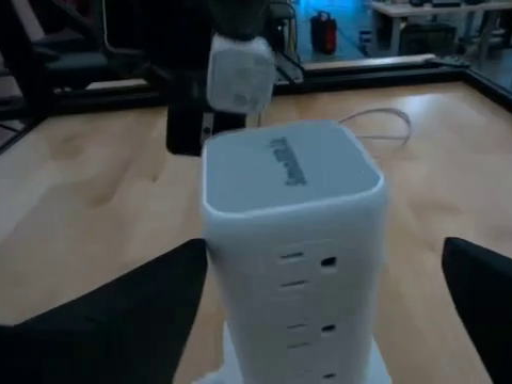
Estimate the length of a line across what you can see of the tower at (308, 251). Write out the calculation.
Actual size ≈ 5.3 cm
Opposite edges: (207, 251), (383, 251)
Size in pixels = 383 - 207 = 176 px
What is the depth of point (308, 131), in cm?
12.6
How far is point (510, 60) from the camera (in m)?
3.35
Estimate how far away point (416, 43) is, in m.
2.73
